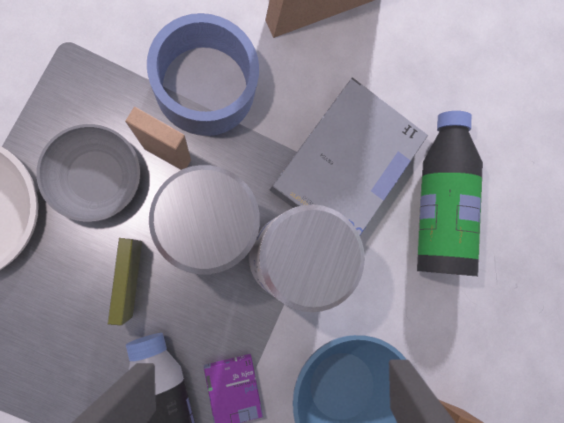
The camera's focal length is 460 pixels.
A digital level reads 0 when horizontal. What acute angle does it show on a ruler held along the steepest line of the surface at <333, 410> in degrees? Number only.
0
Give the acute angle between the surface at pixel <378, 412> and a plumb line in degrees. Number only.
30
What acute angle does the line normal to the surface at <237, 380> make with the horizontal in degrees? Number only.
90
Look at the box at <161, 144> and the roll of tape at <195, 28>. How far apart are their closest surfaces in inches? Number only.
0.8
